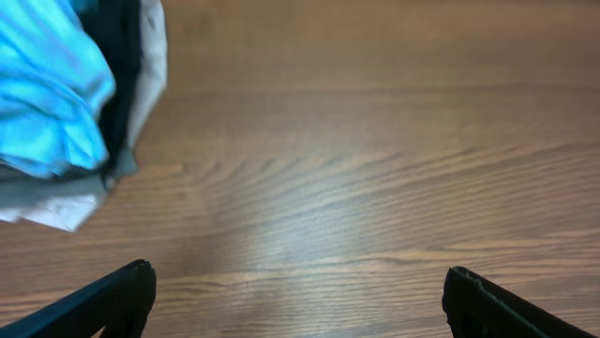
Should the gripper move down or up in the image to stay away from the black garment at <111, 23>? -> Down.
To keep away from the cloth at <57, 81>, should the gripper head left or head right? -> Right.
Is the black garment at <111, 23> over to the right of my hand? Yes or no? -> No.
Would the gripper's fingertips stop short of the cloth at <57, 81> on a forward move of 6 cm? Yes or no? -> Yes.
